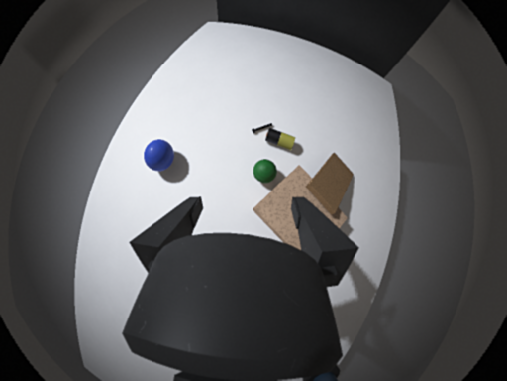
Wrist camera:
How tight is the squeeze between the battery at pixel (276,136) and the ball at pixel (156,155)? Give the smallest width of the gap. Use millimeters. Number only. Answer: 163
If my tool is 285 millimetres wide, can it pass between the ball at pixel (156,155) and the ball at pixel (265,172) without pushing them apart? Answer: no
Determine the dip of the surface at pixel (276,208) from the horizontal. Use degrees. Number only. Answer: 0
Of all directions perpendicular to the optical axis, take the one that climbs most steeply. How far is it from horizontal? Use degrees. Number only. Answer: 11
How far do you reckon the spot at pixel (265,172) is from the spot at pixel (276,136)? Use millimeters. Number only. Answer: 75
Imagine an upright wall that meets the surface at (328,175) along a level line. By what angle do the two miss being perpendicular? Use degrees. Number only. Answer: 25
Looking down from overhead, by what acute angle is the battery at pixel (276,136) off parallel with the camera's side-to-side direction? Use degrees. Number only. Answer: 20
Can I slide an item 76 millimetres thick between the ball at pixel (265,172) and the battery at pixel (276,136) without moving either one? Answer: no
